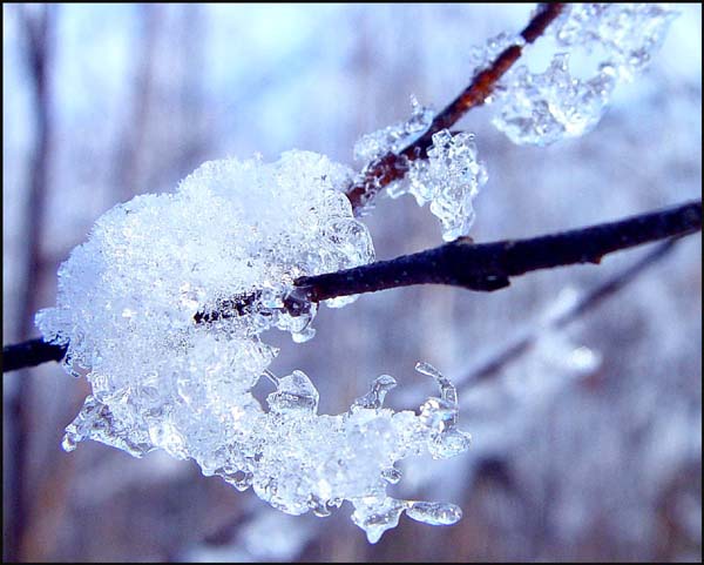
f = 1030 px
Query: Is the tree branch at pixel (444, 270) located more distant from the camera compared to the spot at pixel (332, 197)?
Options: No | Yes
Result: No
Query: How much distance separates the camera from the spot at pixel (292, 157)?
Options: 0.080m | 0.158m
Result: 0.158m
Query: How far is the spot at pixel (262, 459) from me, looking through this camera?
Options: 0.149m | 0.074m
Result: 0.149m
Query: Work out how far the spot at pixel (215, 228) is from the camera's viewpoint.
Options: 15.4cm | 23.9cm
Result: 15.4cm
